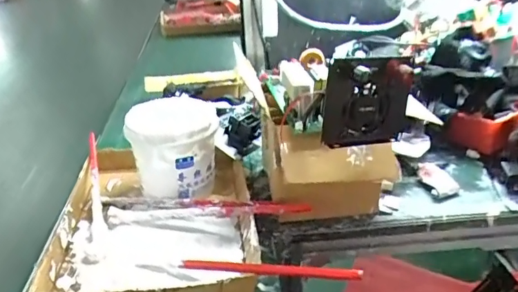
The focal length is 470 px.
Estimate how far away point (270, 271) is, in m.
0.484
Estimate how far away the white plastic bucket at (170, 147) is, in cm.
67.9
